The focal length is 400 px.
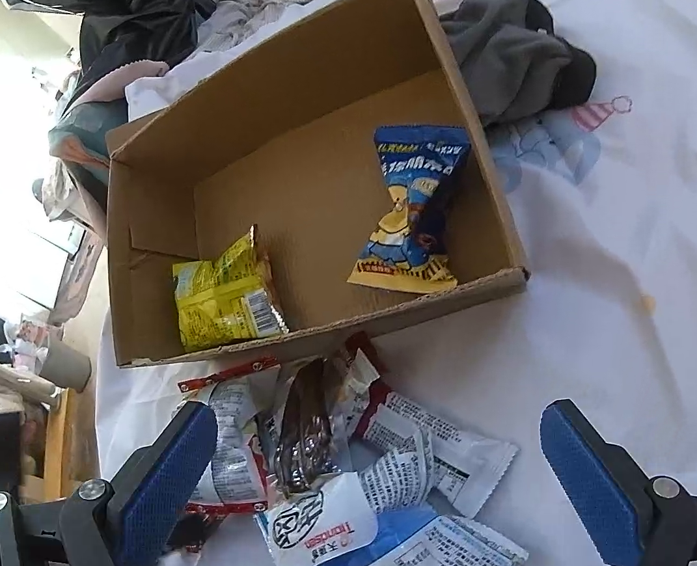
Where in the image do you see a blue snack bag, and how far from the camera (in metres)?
[413,210], 0.221 metres

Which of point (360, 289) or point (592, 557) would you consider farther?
point (360, 289)

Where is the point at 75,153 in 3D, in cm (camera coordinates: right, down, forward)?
(-44.8, -21.1, 51.8)

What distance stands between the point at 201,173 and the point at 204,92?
118 mm

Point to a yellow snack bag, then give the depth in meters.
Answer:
(222, 294), 0.290 meters

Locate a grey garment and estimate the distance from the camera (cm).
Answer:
(517, 46), 23.7 cm

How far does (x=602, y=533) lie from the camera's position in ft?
0.198

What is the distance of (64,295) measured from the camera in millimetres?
2152

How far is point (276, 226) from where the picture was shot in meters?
0.321

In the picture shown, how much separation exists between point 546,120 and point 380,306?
194 millimetres

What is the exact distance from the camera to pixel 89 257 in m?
2.155

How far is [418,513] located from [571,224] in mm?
185

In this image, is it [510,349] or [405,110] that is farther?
[405,110]

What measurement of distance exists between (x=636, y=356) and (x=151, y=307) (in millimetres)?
339

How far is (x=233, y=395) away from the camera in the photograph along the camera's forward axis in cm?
25.1

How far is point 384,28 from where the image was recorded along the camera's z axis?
0.220 metres

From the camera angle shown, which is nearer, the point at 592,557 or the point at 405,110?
the point at 592,557

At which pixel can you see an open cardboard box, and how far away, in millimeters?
(479, 132), 161 millimeters

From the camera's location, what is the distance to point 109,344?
0.427 meters

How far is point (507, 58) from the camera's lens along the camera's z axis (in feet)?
0.806

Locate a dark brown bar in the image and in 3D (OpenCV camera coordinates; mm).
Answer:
[302,431], at (-26, 80, 208)

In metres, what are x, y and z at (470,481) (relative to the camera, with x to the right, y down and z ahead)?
(0.061, 0.101, 0.180)
